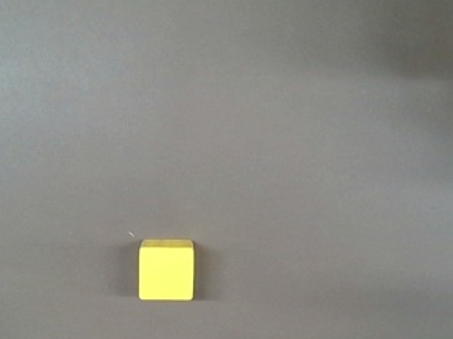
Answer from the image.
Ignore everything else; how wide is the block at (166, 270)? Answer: I'd put it at 0.049 m.
